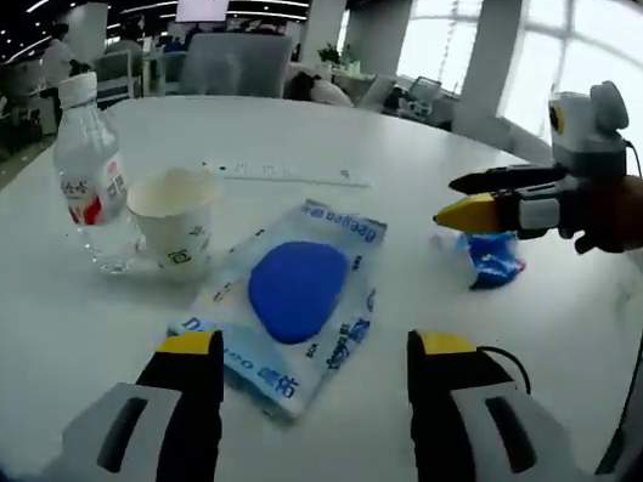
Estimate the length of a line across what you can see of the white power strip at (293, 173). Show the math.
True span ≈ 24.2 cm
Endpoints: (206, 168), (363, 178)
Span in the image = √((363 − 206)² + (178 − 168)²) = 157 px
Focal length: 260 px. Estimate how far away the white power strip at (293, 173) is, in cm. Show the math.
Distance from the camera = focal length × true span ÷ span in the image = 260 × 24.2 ÷ 157 = 40.1 cm
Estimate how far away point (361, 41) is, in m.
4.85
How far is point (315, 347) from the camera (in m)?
0.18
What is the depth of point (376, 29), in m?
4.24
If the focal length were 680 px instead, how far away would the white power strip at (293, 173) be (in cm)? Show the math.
Distance from the camera = focal length × true span ÷ span in the image = 680 × 24.2 ÷ 157 = 104.8 cm
